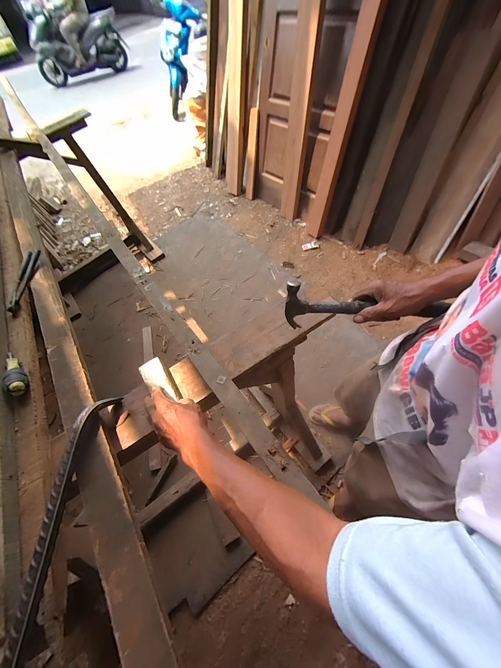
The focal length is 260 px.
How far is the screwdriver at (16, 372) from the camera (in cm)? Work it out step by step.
Edge pixels: (10, 353), (10, 395)
Physical span across the view ≈ 8.9 cm
Span in pixels = 395 − 353 = 42 px
Distance = focal length × physical span / span in pixels = 260 × 8.9 / 42 = 55.1 cm
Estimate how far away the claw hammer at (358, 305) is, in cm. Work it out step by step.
Edge pixels: (286, 288), (446, 311)
Physical span across the view ≈ 30.7 cm
Span in pixels = √((446 − 286)² + (311 − 288)²) = 162 px
Distance = focal length × physical span / span in pixels = 260 × 30.7 / 162 = 49.3 cm
